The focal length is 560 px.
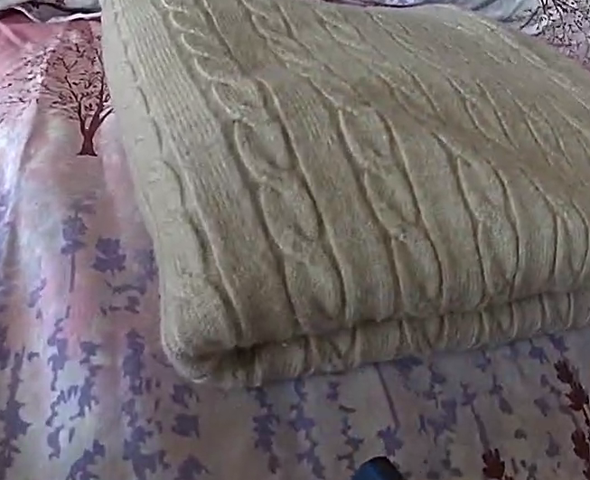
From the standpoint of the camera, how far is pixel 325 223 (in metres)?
0.132

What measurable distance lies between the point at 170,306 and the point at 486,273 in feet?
0.274

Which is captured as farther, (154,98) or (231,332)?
(154,98)

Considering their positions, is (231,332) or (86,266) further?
(86,266)

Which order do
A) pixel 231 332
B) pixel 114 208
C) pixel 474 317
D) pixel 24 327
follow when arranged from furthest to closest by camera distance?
pixel 114 208, pixel 474 317, pixel 24 327, pixel 231 332

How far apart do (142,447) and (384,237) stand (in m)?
0.076

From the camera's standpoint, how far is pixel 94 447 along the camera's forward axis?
0.381 feet

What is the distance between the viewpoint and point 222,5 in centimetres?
19.4

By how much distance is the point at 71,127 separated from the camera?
20.9 cm

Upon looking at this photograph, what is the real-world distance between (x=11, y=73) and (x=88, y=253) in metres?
0.146

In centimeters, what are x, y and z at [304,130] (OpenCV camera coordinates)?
(0.3, -2.8, 14.2)

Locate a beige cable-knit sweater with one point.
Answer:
(399,165)

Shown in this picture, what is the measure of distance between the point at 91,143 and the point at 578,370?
7.88 inches

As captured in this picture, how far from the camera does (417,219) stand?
140 mm

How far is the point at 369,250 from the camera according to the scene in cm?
13.2

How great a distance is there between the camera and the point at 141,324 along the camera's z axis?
0.469 ft

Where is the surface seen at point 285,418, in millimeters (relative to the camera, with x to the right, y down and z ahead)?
(-1, 45, 136)

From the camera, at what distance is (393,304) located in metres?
0.134
